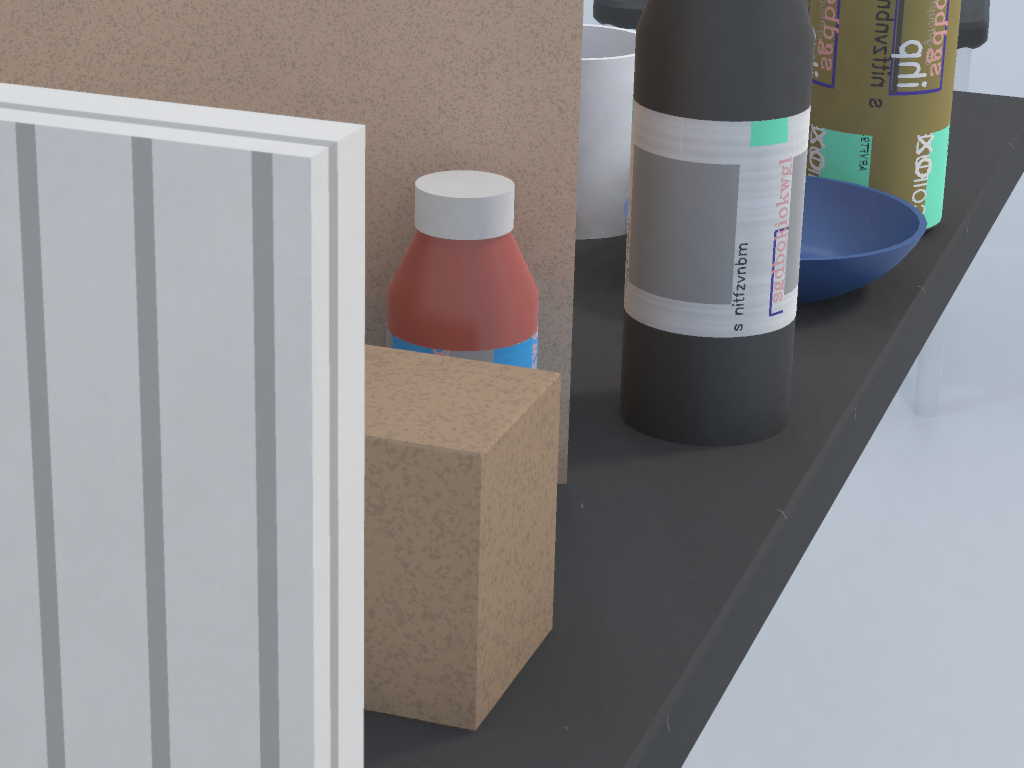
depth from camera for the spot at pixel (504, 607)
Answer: About 64.5 centimetres.
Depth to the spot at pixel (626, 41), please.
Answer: About 107.4 centimetres.
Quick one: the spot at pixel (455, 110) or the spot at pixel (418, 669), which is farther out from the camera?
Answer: The spot at pixel (455, 110).
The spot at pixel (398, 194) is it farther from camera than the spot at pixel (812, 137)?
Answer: Nope.
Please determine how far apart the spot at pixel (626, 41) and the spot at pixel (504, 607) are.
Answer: About 48.2 centimetres.
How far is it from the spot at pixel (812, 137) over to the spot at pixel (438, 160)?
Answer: About 34.1 centimetres.
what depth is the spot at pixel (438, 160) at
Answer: About 74.8 centimetres.
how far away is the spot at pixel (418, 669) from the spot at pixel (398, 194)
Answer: About 17.8 centimetres.
